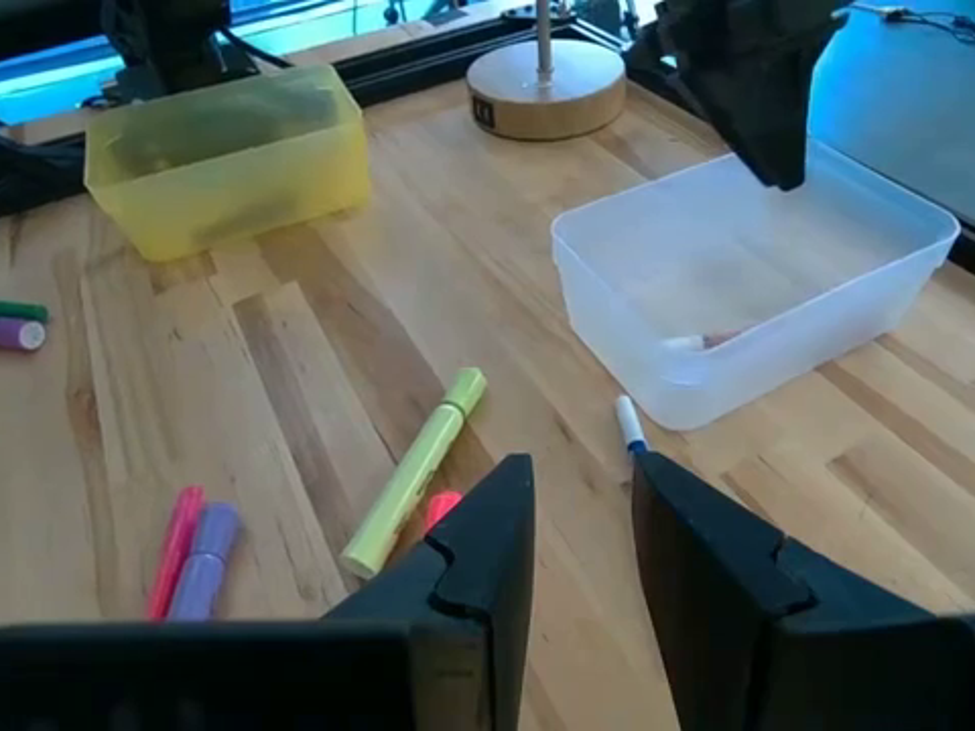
[request] width of the yellow bin at pixel (226,161) less than 9.2 cm?
A. Yes
B. No
[reply] B. No
[request] To bring the green marker at pixel (372,545) to the red marker at pixel (191,498), should the robot move it toward the left or the right side of the image?
A. right
B. left
[reply] B. left
[request] Moving the red marker at pixel (191,498) toward the purple marker at pixel (11,334): up or down, as seen in the picture?
A. up
B. down
[reply] A. up
[request] Is the purple marker at pixel (11,334) sitting left or right of the yellow bin at pixel (226,161) in the photo?
A. right
B. left
[reply] B. left
